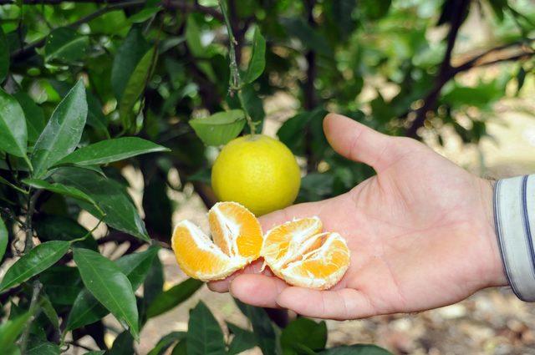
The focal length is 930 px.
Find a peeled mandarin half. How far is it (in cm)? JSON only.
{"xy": [221, 244], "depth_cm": 69.1}
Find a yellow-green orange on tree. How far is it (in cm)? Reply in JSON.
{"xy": [257, 174], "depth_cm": 60.5}
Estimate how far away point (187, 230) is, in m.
0.673
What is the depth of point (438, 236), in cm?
63.9
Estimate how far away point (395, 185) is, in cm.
66.9
